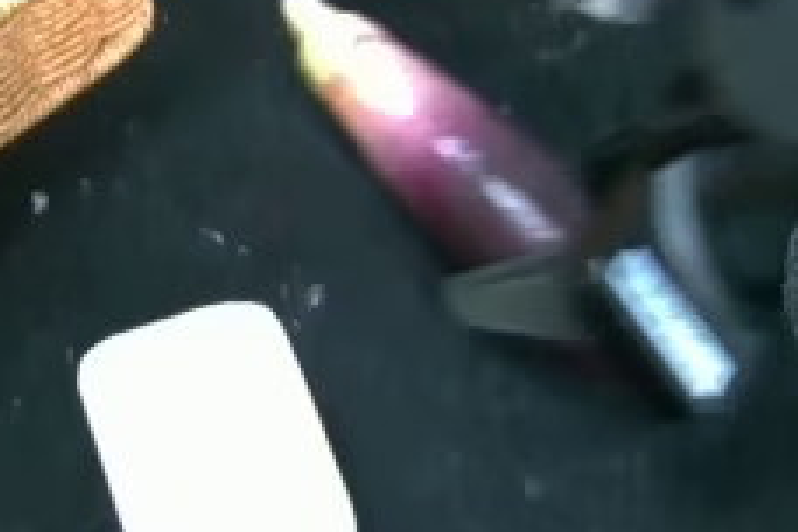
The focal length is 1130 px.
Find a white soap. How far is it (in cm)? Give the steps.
Location: (236, 509)
Opposite edges: (116, 499), (323, 433)
Size in pixels = √((323 − 116)² + (499 − 433)²) = 217 px
True size ≈ 5.9 cm
Distance from the camera = focal length × true size / size in pixels = 1130 × 5.9 / 217 = 30.7 cm
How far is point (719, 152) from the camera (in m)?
0.253
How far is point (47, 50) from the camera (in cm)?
34.1
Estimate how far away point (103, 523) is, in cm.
31.5
